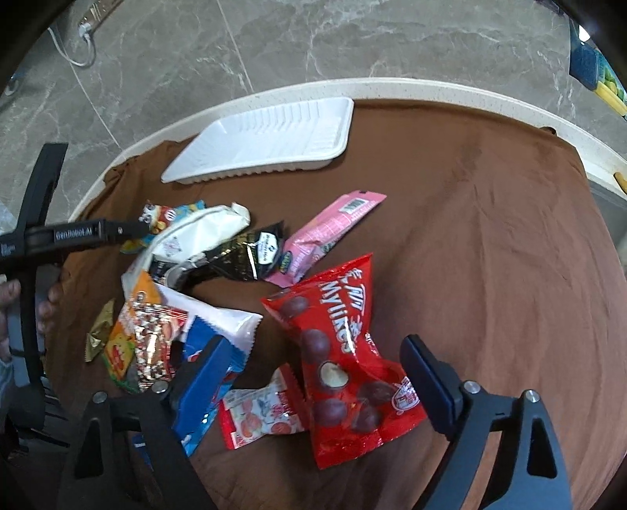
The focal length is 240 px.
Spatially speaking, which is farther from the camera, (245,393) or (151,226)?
(151,226)

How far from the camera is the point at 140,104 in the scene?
13.14 inches

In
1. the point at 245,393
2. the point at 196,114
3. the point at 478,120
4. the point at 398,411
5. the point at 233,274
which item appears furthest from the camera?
the point at 196,114

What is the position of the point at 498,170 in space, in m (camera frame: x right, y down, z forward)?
(0.220, -0.122, 0.206)

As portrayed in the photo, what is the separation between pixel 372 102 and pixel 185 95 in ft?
1.181

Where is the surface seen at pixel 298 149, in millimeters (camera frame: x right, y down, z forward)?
(-20, -164, 291)

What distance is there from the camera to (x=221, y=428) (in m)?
0.137

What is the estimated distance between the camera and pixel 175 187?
31.4 centimetres

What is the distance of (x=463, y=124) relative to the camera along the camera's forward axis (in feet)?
0.863

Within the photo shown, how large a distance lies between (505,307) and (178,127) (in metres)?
0.605

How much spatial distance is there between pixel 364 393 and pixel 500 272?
0.482ft

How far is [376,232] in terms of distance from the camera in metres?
0.201

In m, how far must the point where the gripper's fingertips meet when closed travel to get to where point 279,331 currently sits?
0.054

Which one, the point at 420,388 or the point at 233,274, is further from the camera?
the point at 233,274

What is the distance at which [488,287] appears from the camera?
151 mm

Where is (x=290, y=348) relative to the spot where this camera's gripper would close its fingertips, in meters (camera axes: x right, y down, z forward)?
(-0.018, 0.017, 0.037)

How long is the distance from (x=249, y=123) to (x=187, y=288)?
0.324 metres

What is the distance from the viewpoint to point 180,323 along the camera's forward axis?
0.160 meters

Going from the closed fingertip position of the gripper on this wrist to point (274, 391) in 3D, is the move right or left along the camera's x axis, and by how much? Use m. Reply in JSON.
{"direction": "left", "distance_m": 0.025}

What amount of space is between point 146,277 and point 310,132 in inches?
11.43

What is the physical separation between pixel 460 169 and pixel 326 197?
0.158 metres

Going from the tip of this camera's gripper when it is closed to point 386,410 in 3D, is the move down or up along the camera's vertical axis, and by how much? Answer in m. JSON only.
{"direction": "down", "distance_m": 0.033}

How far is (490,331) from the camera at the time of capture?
135 mm

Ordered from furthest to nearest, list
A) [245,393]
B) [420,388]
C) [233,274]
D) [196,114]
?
[196,114] → [233,274] → [245,393] → [420,388]

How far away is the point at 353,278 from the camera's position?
0.136 meters

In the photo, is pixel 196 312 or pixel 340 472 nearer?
pixel 340 472

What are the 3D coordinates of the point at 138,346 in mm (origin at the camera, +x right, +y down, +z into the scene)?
(-140, 58, 149)
